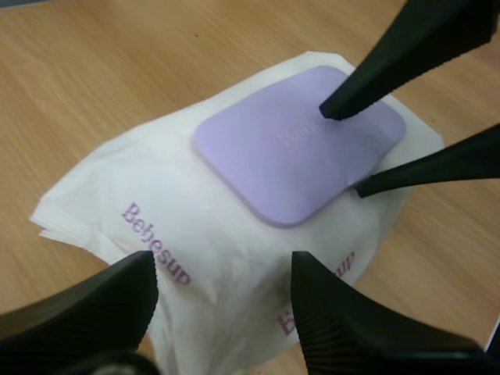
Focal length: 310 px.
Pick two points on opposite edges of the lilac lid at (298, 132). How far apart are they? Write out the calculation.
Actual span ≈ 6.9 cm
Endpoints: (265, 87), (341, 192)
Span in the image = √((341 - 265)² + (192 - 87)²) = 130 px
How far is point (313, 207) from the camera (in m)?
0.136
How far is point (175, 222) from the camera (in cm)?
12.2
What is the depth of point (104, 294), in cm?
7.9
